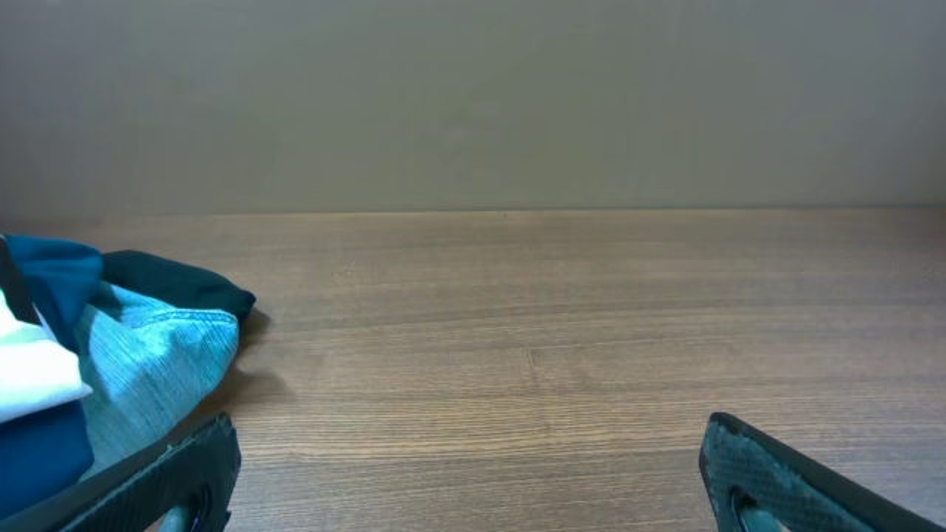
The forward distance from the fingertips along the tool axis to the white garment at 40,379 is 8.3 cm.
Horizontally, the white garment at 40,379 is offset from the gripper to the left.
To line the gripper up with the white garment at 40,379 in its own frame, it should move 17.7 cm left and 5.5 cm down.
